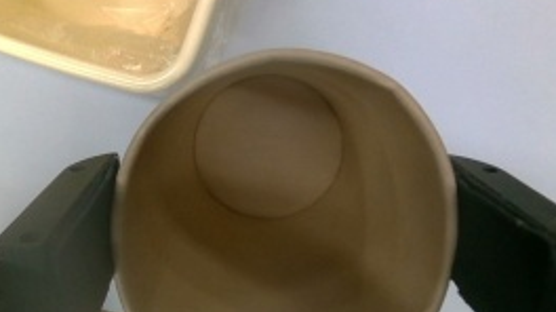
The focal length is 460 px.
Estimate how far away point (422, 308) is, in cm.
8.1
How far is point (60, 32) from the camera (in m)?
0.247
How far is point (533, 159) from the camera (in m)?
0.370
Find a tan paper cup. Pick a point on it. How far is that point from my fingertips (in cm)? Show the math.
Where the fingertips would meet: pixel (271, 188), depth ~ 11.2 cm
Tan paper cup: pixel (287, 201), depth ~ 16.4 cm
Ahead = object depth - fingertip depth = 16.4 - 11.2 = 5.2 cm
Right of the fingertips ~ 1.0 cm
Down from the fingertips ~ 0.8 cm
Straight-line distance = sqrt(ahead**2 + right**2 + down**2) = sqrt(5.2**2 + 1.0**2 + 0.8**2) = 5.4 cm
